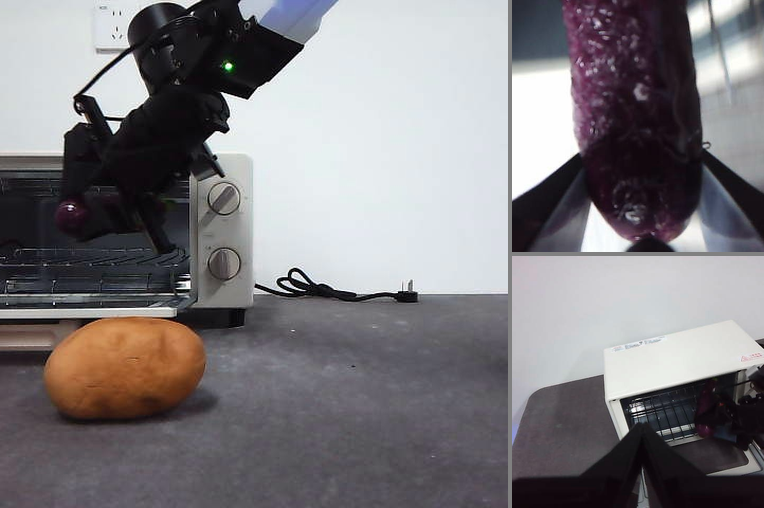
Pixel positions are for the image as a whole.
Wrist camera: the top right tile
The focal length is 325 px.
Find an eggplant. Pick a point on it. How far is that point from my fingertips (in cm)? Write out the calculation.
Where the fingertips would meet: pixel (645, 153), depth ≈ 13.4 cm
Eggplant: pixel (629, 78), depth ≈ 9.3 cm
Forward = object depth − fingertip depth = 9.3 − 13.4 = -4.1 cm
Right of the fingertips ≈ -0.5 cm
Down from the fingertips ≈ -2.9 cm
Distance = √(forward² + right² + down²) = √((-4.1)² + (-0.5)² + (-2.9)²) = 5.0 cm
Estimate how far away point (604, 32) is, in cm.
9.1
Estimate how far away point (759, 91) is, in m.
0.233
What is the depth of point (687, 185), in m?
0.104
